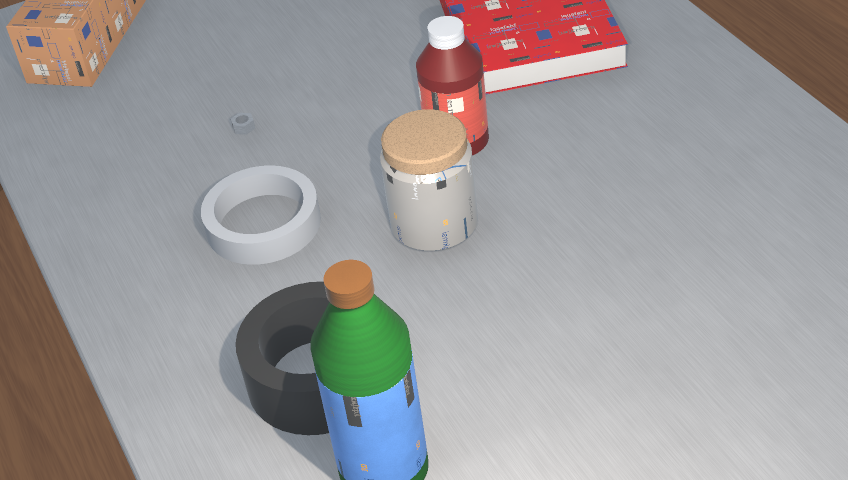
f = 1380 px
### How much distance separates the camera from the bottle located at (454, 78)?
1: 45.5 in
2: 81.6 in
1: 45.5 in

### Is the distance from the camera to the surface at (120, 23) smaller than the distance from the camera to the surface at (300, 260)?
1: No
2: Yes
1: No

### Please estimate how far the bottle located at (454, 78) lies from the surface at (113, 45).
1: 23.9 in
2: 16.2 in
2: 16.2 in

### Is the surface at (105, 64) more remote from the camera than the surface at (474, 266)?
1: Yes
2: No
1: Yes

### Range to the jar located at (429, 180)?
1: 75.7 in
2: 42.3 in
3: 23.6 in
2: 42.3 in

